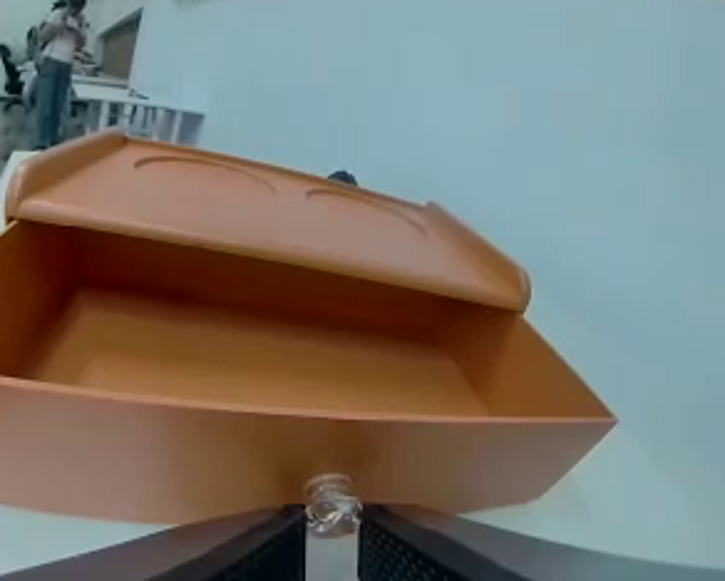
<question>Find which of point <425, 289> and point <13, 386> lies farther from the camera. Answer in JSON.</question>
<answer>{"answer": "point <425, 289>"}</answer>
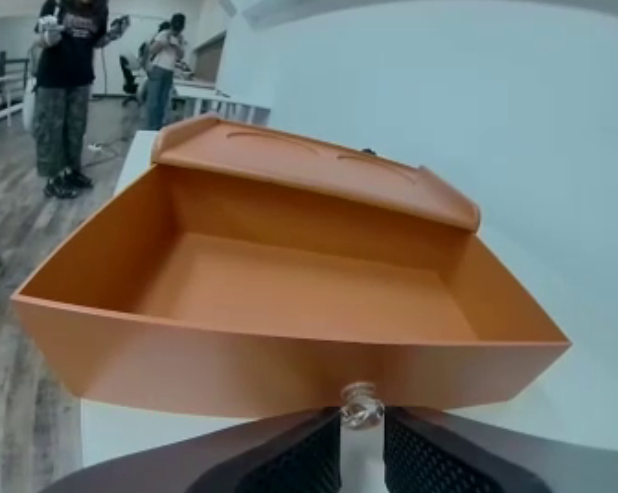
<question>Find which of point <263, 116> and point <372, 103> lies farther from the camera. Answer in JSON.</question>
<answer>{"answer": "point <263, 116>"}</answer>
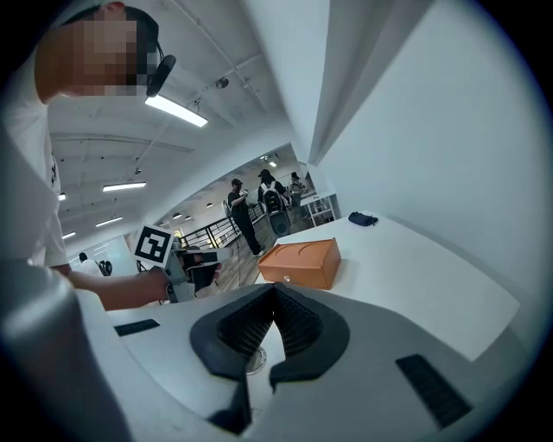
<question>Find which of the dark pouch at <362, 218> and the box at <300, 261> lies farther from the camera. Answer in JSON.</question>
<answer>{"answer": "dark pouch"}</answer>
